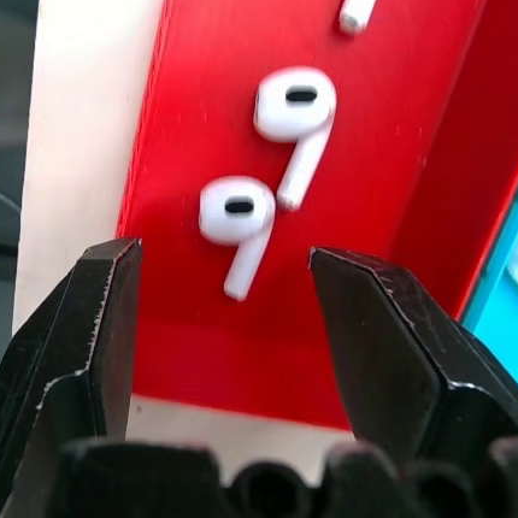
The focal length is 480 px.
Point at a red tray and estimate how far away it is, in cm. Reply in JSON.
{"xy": [252, 5], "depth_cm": 10.3}
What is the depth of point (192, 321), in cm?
12.1
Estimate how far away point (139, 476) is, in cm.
5.2
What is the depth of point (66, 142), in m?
0.112
